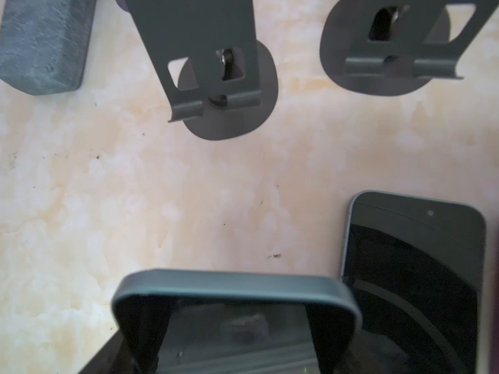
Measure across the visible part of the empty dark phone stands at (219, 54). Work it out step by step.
Physical span ≈ 5.7 cm
Edge pixels: (158, 76), (259, 41)
Apparent span = √((259 - 158)² + (76 - 41)²) = 107 px
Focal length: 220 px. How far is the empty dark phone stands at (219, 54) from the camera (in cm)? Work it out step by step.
Distance = focal length · physical span / apparent span = 220 · 5.7 / 107 = 11.7 cm
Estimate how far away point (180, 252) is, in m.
0.168
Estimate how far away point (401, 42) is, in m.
0.120
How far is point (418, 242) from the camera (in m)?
0.133
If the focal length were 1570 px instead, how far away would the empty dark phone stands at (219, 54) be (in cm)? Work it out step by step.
Distance = focal length · physical span / apparent span = 1570 · 5.7 / 107 = 83.6 cm
